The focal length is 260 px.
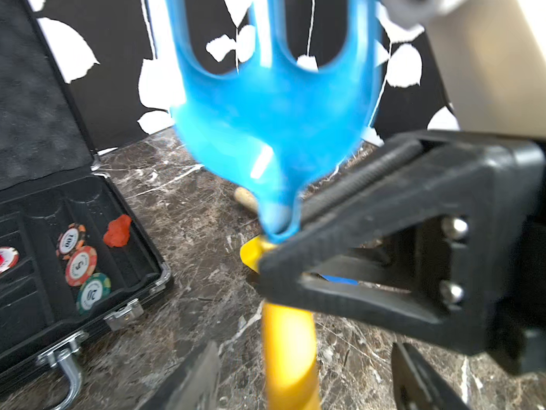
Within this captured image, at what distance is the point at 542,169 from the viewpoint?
6.6cm

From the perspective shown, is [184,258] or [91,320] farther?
[184,258]

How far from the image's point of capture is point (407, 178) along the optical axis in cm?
7.9

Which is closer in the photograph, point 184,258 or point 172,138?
point 184,258

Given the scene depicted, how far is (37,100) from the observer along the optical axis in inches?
13.29

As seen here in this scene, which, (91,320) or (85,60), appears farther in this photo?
(85,60)

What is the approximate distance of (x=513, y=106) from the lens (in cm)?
7.9

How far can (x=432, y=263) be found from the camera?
0.286ft

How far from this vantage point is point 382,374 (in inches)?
9.98

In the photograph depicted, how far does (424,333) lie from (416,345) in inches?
9.37

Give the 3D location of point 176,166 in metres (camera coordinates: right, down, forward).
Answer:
(-0.163, -0.062, 0.474)

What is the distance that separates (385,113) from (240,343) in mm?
563

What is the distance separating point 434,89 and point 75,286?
2.166 feet

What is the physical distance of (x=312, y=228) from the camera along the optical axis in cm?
8.9

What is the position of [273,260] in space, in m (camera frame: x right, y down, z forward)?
(0.001, 0.018, 0.090)

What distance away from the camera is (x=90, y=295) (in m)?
0.283

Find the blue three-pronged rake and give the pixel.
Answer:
[273,121]

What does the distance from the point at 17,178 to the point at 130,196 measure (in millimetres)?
116

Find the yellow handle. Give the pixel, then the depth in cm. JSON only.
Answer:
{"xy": [290, 364], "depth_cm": 9.7}
